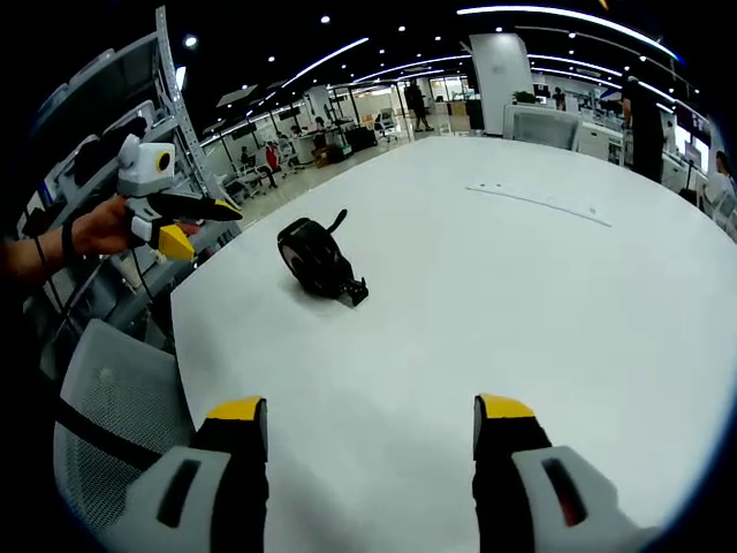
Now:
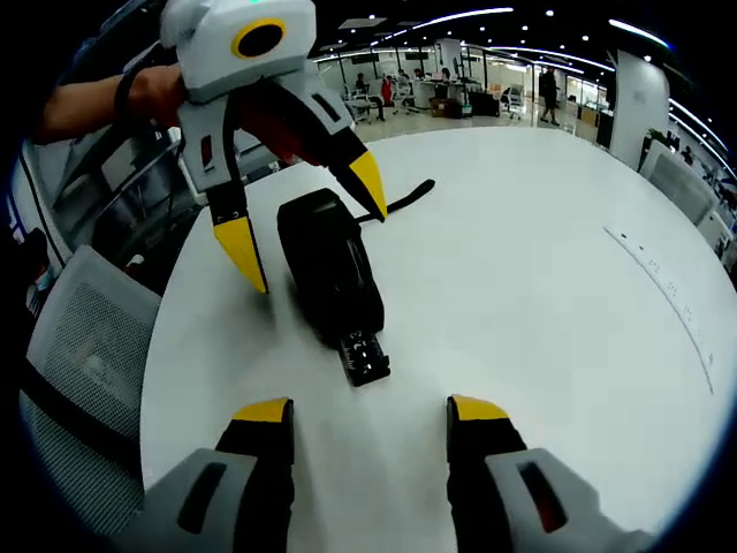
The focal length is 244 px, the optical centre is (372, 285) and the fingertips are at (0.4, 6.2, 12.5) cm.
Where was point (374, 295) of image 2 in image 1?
[347, 267]
